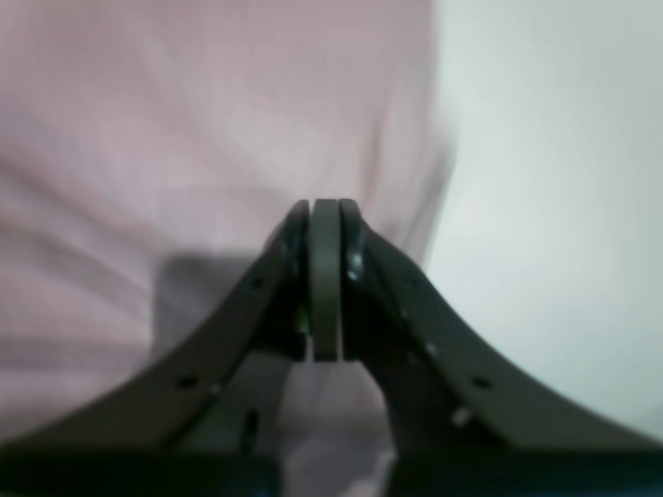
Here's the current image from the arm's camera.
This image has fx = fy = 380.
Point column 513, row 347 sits 174 mm from the camera.
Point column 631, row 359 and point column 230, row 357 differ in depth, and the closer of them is point column 230, row 357.
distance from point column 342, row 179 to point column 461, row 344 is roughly 112 mm
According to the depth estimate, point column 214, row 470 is 38 mm from the camera.
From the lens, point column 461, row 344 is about 64 mm away.
